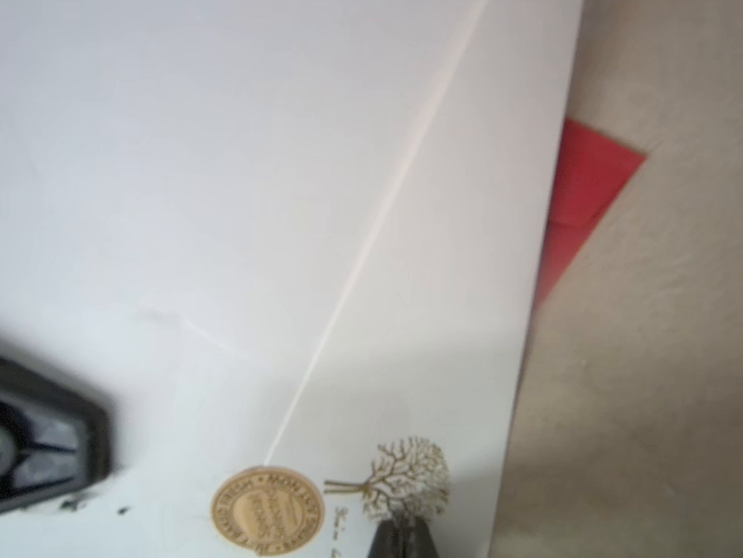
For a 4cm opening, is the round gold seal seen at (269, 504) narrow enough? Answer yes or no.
Yes
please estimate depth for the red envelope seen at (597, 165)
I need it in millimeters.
Approx. 80mm
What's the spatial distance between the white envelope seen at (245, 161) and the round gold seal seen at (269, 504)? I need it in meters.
Approx. 0.072m
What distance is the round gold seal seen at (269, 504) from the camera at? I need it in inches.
Approx. 3.8in
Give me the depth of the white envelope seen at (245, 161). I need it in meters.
Approx. 0.078m
